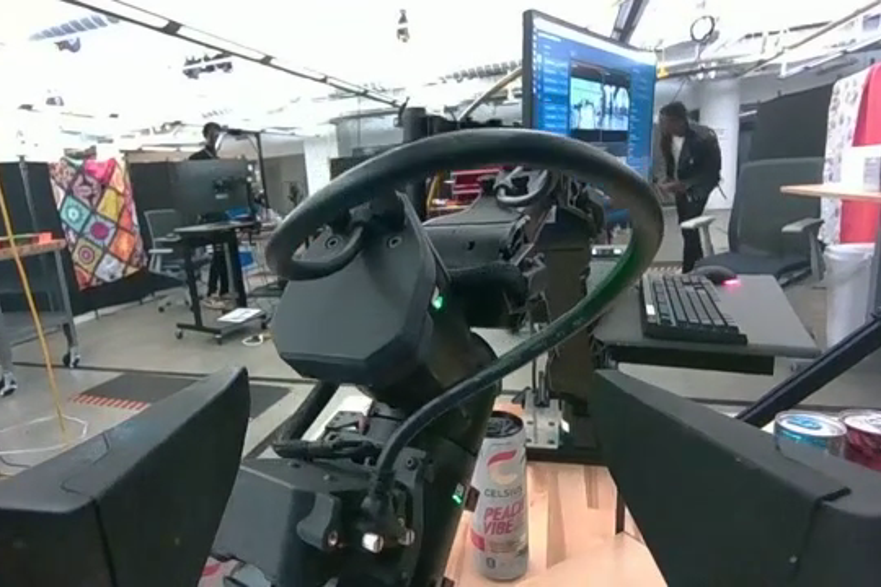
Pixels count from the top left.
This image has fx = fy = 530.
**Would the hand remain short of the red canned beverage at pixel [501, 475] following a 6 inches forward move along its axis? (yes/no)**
yes

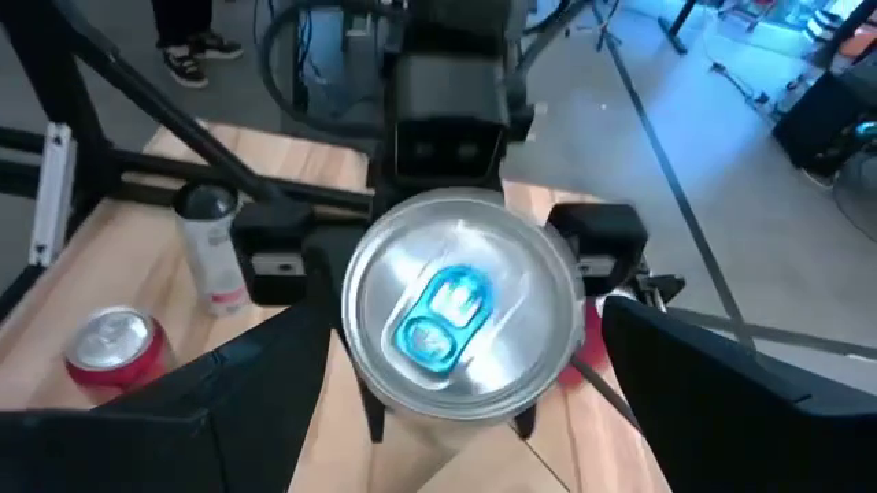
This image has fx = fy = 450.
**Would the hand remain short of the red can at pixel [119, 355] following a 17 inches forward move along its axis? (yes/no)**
no

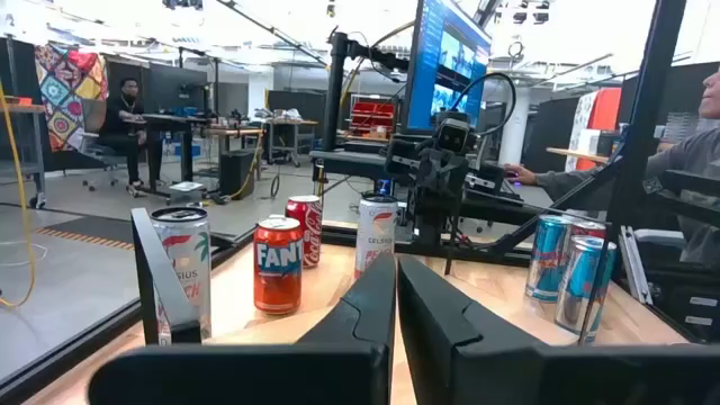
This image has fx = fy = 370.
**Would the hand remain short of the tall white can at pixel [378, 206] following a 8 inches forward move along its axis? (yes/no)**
yes

